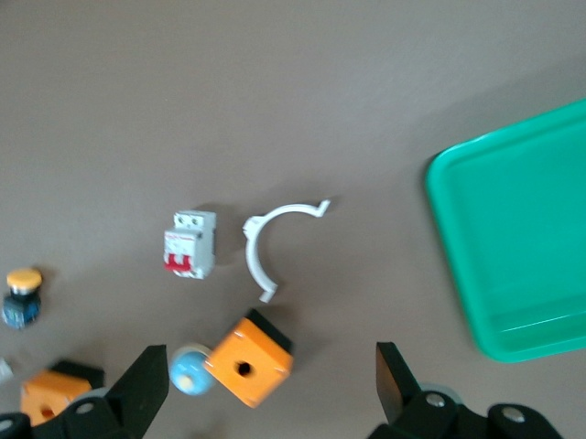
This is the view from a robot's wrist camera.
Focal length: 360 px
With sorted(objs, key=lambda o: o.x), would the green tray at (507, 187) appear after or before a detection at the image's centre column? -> After.
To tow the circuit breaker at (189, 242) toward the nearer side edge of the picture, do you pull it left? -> Yes.
